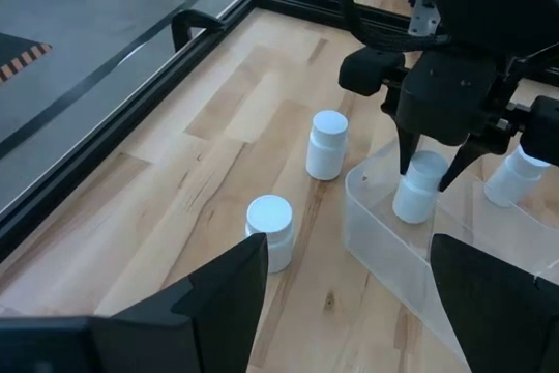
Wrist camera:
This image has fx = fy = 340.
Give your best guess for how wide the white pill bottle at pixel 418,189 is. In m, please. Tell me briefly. I'd say 0.040 meters.
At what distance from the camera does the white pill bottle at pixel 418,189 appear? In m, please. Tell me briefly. Around 0.340 meters.
